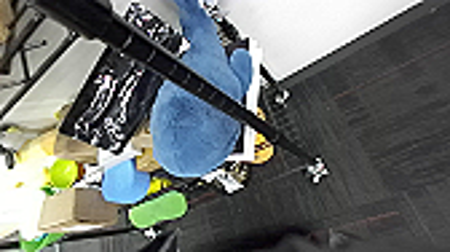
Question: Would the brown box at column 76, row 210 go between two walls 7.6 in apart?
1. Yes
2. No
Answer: 1

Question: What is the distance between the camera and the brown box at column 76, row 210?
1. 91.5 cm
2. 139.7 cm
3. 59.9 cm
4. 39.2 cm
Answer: 3

